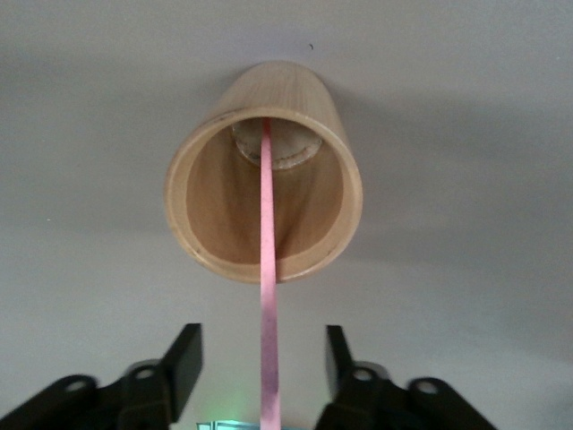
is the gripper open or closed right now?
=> it's open
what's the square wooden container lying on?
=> the wooden container is round, not square, and it's on a plain pale grey surface.
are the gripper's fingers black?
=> yes, they're black
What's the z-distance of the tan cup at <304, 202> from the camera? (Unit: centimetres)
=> 19.8 centimetres
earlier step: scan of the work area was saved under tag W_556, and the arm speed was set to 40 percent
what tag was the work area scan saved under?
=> W_556
